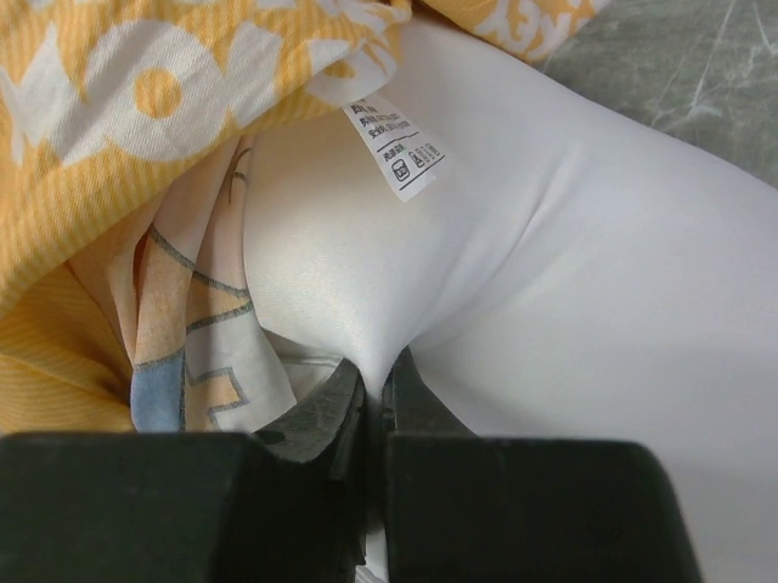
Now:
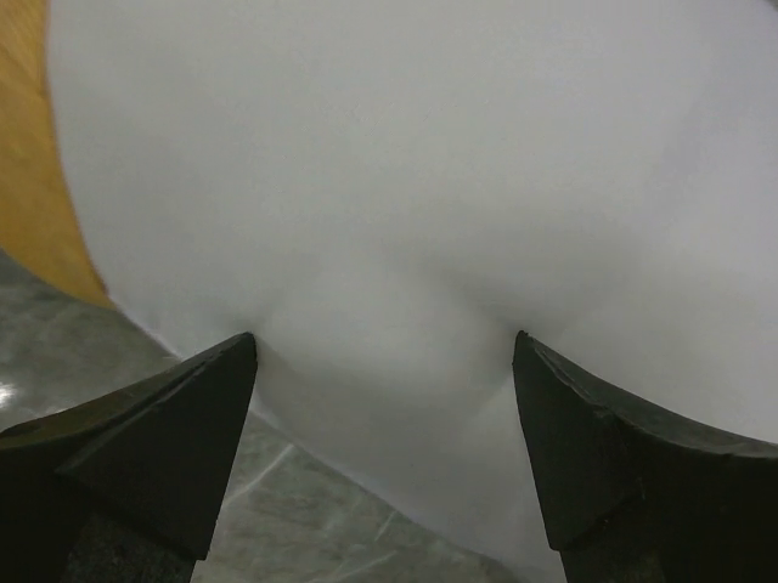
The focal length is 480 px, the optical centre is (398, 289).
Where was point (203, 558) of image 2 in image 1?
on the gripper
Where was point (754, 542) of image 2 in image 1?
on the gripper
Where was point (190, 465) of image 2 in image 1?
on the gripper
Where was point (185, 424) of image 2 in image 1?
on the gripper
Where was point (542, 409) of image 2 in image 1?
on the gripper
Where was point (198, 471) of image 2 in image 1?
on the gripper
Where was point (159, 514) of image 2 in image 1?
on the gripper
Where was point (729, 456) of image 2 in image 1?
on the gripper
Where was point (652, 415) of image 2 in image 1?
on the gripper
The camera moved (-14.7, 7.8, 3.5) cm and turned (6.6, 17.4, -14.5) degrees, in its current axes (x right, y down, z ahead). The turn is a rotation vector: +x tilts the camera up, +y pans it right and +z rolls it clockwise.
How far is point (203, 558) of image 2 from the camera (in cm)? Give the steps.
In image 1: it moves with the camera, so can't triangulate
Depth by eye: about 11.3 cm
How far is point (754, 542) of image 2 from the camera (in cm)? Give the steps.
In image 1: it moves with the camera, so can't triangulate
Depth by eye: about 5.2 cm
